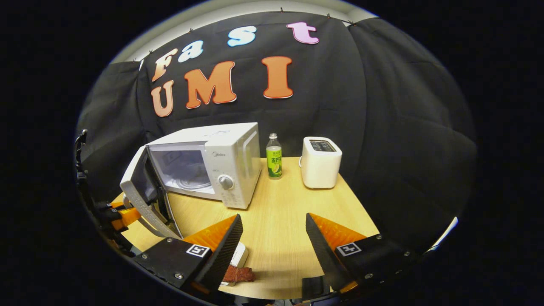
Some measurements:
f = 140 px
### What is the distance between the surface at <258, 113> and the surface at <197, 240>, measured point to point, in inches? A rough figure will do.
About 29 inches.

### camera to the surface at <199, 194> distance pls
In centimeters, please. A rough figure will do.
It's about 44 centimeters away.

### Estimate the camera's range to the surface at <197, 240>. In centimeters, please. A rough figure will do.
About 8 centimeters from the camera.

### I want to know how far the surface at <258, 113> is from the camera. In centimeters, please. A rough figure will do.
73 centimeters, roughly.

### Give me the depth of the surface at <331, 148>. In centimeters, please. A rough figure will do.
Approximately 45 centimeters.

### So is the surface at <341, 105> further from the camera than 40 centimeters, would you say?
yes

